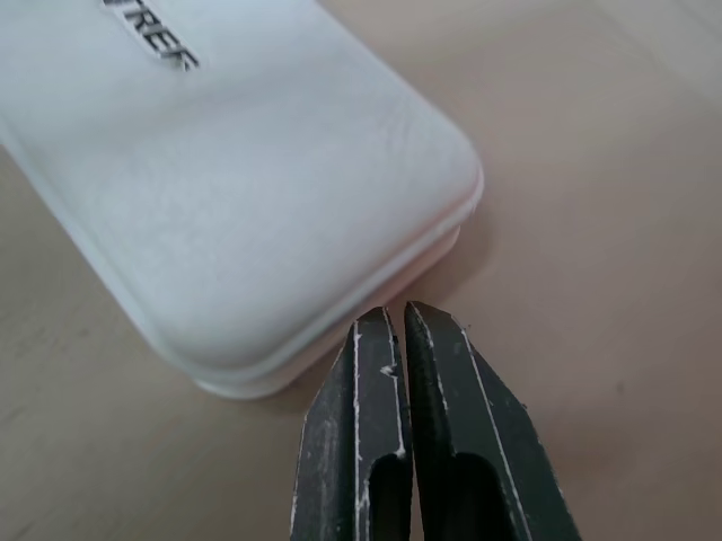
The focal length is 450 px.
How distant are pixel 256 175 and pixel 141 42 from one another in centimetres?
5.3

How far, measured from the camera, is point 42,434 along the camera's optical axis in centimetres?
9.5

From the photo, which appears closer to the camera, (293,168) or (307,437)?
(307,437)

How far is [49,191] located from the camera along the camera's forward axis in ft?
0.319

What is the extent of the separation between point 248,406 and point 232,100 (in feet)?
0.237

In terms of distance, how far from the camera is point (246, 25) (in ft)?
0.396

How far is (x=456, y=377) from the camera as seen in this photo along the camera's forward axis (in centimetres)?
6.8

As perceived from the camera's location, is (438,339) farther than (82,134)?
No

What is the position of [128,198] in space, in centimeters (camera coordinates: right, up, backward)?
(-4.8, 1.5, -9.2)

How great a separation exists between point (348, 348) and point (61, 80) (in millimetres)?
97

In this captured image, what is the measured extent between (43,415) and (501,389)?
96 mm

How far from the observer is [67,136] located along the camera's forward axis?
0.100 m

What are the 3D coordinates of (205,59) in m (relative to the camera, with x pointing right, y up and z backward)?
(-0.038, 0.054, -0.113)

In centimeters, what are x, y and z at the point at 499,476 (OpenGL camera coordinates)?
(1.8, -2.6, -5.6)

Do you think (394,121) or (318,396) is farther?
(394,121)

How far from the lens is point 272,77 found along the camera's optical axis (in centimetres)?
11.2

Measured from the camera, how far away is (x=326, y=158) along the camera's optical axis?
3.98 inches

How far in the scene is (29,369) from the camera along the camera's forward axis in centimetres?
10.0

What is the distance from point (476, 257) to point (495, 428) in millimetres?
68

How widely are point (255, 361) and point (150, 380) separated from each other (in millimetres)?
33

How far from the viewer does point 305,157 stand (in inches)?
3.97
